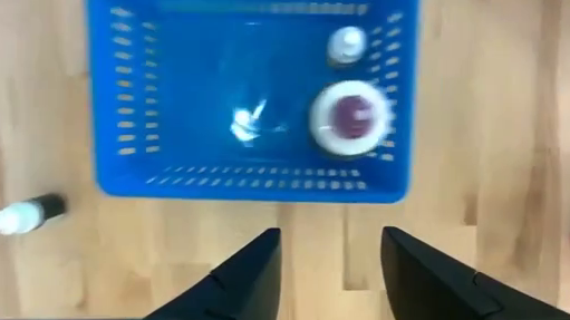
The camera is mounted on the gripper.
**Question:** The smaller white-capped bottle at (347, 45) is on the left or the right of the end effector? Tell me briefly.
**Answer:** Easy: right.

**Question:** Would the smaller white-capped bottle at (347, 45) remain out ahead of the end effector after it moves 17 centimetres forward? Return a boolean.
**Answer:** False

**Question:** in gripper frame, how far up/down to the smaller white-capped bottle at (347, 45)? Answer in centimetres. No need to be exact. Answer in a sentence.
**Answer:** Shift 6 centimetres up.

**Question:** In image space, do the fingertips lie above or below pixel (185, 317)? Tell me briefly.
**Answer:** In the 2D image, the fingertips are above pixel (185, 317).

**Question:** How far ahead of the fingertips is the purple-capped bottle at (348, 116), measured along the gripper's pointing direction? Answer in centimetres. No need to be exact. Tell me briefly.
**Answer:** Estimated 3 centimetres.

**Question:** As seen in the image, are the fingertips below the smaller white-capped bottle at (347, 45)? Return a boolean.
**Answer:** True.

